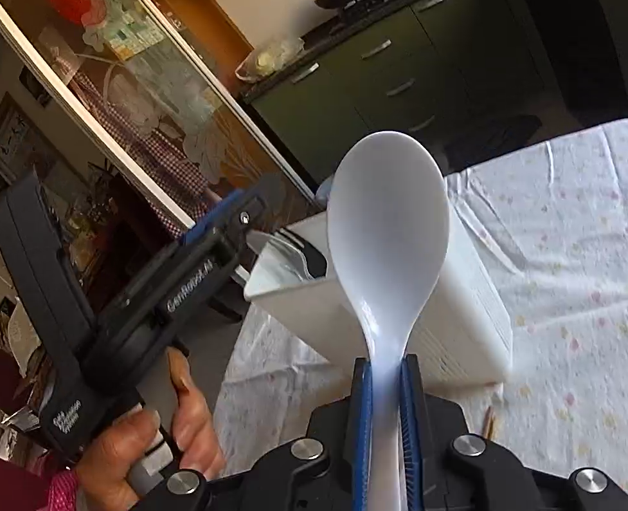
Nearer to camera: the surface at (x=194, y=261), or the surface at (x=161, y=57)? the surface at (x=194, y=261)
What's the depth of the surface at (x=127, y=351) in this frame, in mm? Its depth is about 149 mm.
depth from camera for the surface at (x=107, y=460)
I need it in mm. It's 147 mm away.
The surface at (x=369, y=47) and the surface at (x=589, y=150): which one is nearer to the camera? Pretty sure it's the surface at (x=589, y=150).
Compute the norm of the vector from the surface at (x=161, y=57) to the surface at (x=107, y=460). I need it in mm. 1689 mm
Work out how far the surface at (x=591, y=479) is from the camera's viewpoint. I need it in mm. I'd estimate 55 mm.
